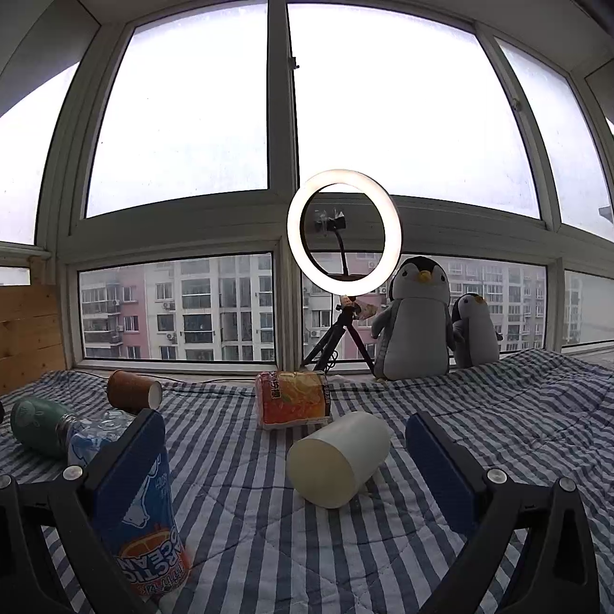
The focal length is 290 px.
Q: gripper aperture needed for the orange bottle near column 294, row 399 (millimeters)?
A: That'd be about 101 millimeters.
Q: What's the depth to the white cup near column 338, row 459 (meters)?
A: The white cup near column 338, row 459 sits about 0.220 meters away.
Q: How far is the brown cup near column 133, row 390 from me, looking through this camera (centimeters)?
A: About 43.4 centimeters from the camera.
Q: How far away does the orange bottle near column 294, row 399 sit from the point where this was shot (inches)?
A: The orange bottle near column 294, row 399 sits about 15.0 inches away.
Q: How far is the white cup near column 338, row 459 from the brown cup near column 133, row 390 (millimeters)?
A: About 365 millimeters.
